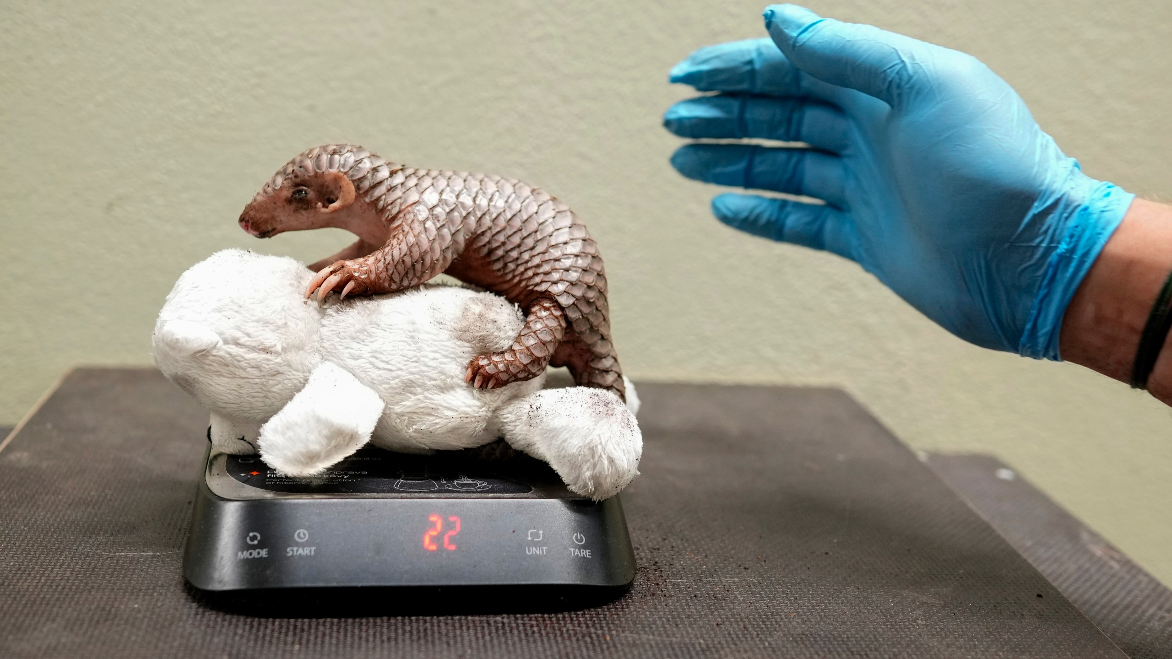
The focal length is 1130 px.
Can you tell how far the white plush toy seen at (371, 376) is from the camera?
about 0.401 m

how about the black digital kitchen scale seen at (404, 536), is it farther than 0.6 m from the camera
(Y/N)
N

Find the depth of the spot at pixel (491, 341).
about 0.410 m

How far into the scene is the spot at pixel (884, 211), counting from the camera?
about 0.536 m

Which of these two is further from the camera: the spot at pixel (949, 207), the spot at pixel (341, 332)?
the spot at pixel (949, 207)

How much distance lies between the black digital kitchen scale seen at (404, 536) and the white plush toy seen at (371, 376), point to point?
about 0.059 m

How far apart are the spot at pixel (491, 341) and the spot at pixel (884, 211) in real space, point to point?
about 0.225 m

